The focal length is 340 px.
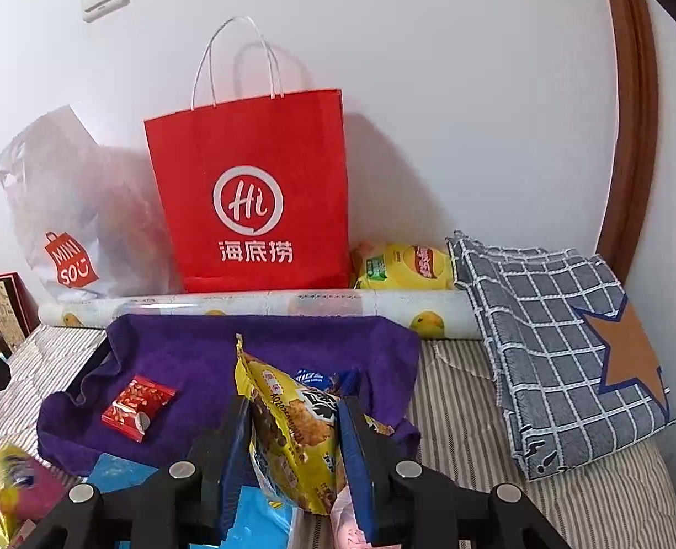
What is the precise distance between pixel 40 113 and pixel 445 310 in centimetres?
72.9

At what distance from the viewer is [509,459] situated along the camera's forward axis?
9.63 inches

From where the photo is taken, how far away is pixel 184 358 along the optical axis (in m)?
0.352

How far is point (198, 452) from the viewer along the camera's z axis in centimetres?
7.6

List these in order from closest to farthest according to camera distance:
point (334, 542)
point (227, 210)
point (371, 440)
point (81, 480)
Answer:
point (371, 440), point (334, 542), point (81, 480), point (227, 210)

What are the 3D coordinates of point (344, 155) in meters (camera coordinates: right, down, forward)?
(0.009, -0.123, 0.335)

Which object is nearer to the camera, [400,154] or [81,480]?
[81,480]

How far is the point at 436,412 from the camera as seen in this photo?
0.300m

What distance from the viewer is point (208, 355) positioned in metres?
0.358

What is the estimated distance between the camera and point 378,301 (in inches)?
15.11

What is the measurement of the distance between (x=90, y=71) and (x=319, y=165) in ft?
1.379

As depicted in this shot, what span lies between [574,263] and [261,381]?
0.474 meters

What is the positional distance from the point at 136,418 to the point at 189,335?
0.138m

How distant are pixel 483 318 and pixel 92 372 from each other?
444mm

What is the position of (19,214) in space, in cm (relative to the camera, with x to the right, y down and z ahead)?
(-44.4, -10.9, 31.9)

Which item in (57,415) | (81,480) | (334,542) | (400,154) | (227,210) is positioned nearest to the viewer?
(334,542)

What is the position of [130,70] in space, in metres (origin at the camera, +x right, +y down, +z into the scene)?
(-0.289, -0.321, 0.370)

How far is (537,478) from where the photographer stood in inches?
8.06

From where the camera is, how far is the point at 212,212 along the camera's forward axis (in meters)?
0.384

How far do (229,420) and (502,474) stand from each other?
0.257 metres

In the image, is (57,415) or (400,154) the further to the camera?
(400,154)

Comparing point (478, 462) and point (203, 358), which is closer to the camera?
point (478, 462)

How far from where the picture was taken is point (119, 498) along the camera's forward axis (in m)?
0.057
